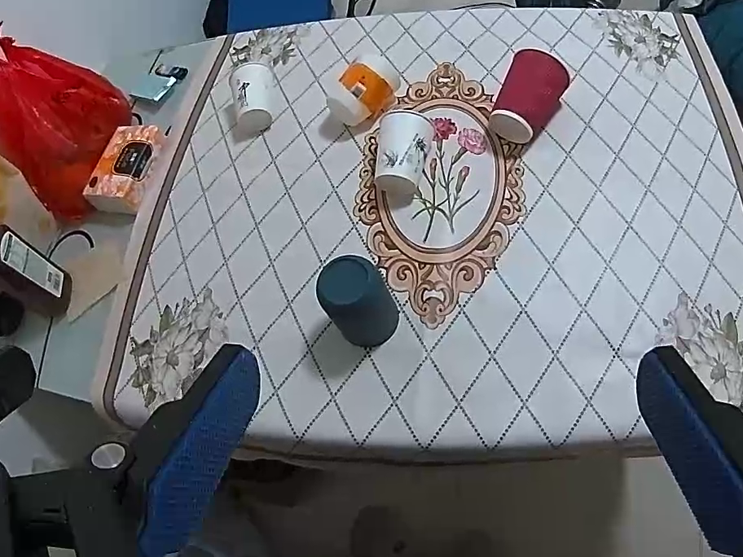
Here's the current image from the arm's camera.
[request] In image pixel coordinates, with x growing rightward, does the white cup seen at (406, 133) have a smaller x value than the red cup seen at (533, 85)?
[reply] yes
[request] If a vertical line is drawn on the image halfway between the red cup seen at (533, 85) and the orange-and-white cup seen at (370, 82), is the orange-and-white cup seen at (370, 82) to its right or left?
[reply] left
